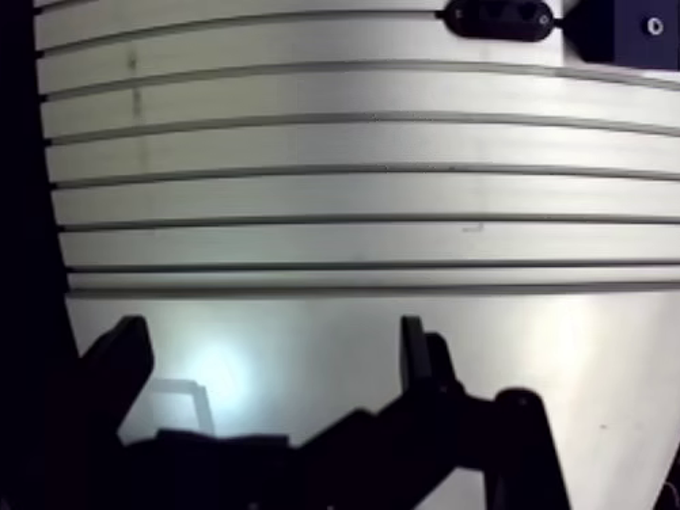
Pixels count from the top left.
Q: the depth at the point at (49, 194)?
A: 52.6 centimetres
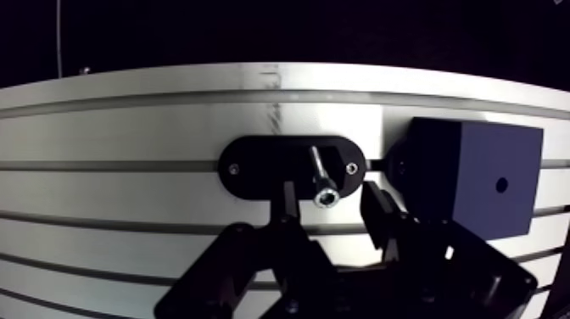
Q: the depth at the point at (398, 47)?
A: 22.1 centimetres
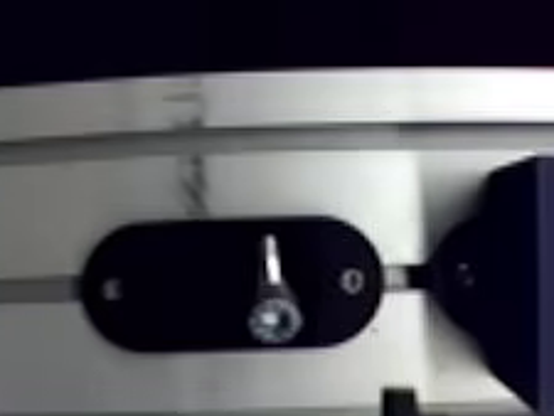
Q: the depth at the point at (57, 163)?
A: 33.5 centimetres
